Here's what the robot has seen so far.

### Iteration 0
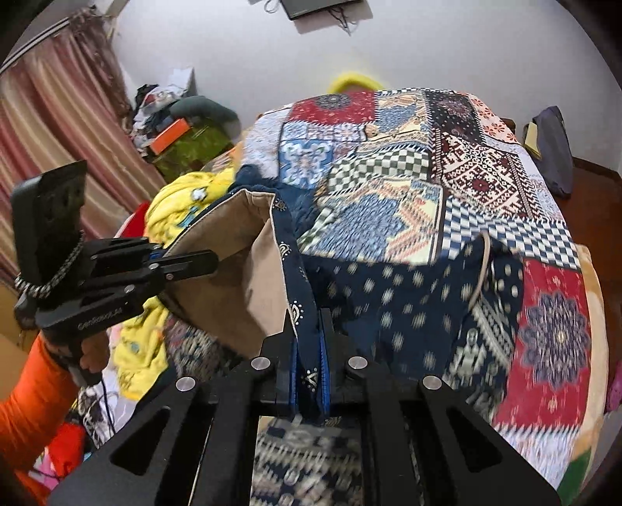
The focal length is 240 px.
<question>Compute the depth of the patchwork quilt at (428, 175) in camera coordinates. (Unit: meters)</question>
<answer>Close to 0.371 meters.</answer>

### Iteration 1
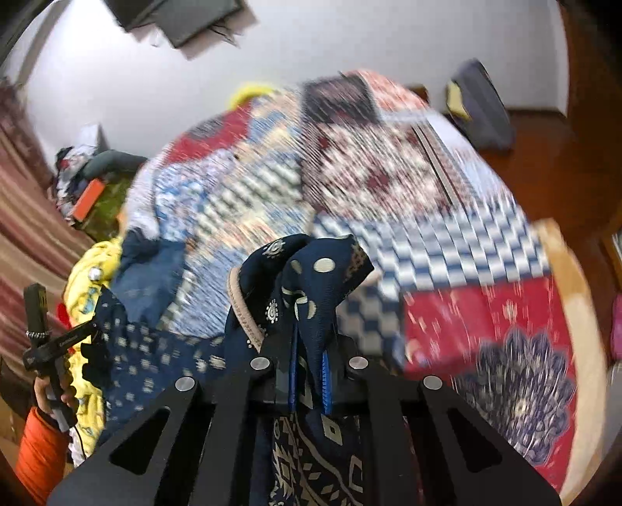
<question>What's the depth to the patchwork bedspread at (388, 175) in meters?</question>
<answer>About 0.304 meters.</answer>
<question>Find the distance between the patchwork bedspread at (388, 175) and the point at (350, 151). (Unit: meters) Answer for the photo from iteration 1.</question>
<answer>That's roughly 0.078 meters.</answer>
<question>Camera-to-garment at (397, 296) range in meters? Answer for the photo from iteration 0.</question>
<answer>Somewhere near 0.225 meters.</answer>

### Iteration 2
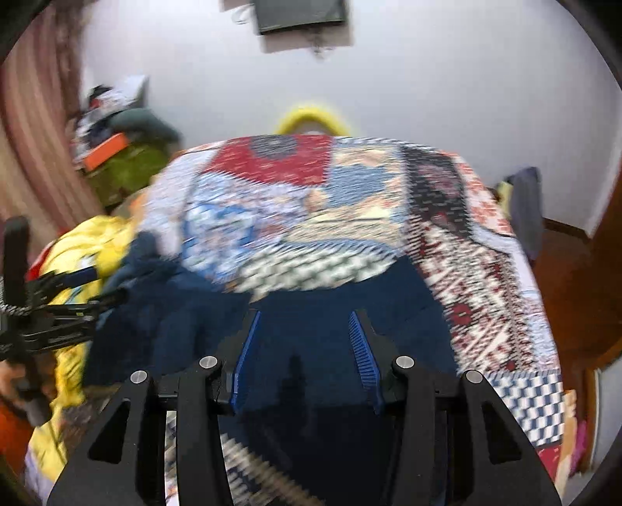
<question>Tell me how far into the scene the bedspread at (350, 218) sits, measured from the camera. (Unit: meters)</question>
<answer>Approximately 0.345 meters.</answer>
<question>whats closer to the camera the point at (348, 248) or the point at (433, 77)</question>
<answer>Going with the point at (348, 248).</answer>
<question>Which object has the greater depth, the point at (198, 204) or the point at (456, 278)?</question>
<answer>It would be the point at (198, 204).</answer>
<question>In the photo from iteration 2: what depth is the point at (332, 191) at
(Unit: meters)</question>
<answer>Maybe 0.416 meters.</answer>
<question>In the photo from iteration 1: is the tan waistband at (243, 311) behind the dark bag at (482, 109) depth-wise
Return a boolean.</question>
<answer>false</answer>
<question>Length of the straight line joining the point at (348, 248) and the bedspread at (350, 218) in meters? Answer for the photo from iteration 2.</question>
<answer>Just about 0.059 meters.</answer>
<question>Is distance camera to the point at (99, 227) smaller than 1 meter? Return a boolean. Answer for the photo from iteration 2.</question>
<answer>true</answer>
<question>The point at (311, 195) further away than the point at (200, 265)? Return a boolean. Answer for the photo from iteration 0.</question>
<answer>true</answer>
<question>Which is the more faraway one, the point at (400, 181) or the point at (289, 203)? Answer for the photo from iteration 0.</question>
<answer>The point at (289, 203) is farther.</answer>
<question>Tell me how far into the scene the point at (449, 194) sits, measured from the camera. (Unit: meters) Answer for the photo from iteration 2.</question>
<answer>The depth is 0.393 meters.</answer>
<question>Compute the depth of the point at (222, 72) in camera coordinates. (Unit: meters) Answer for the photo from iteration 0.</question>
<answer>I'd estimate 1.158 meters.</answer>
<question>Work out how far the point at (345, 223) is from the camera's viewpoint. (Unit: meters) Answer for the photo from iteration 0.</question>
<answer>About 0.355 meters.</answer>
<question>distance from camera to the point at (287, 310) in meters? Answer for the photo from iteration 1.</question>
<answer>Roughly 0.106 meters from the viewpoint.</answer>
